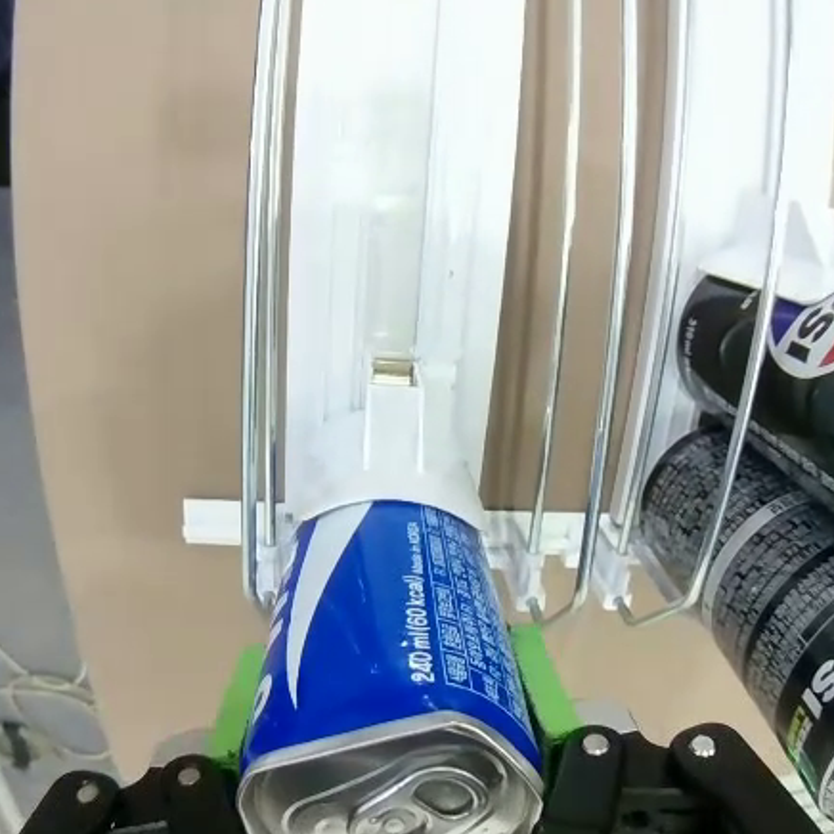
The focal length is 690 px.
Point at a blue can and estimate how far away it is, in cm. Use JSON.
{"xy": [381, 616], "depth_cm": 11.7}
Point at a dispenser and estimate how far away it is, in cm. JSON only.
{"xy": [423, 253], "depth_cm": 20.0}
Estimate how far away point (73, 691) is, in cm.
140.2
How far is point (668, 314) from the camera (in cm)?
20.7
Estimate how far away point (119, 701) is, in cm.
27.4
